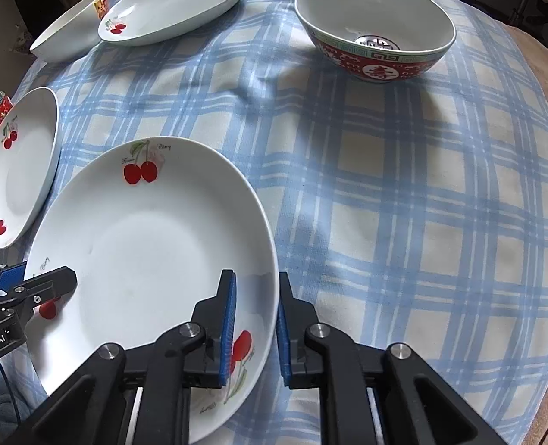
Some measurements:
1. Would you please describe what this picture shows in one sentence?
A black gripper is over a white plate decorated with red cherries, with other white dishes nearby on a blue and white checked cloth.
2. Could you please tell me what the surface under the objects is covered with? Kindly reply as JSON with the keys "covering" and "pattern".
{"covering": "cloth", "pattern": "blue and white checks"}
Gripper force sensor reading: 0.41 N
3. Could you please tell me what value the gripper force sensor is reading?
0.41 N
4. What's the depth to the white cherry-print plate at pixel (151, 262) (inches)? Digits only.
5.9
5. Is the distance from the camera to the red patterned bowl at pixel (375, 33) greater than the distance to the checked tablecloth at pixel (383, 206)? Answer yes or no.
yes
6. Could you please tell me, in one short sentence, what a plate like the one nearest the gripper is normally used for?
It is normally used for serving and eating food.
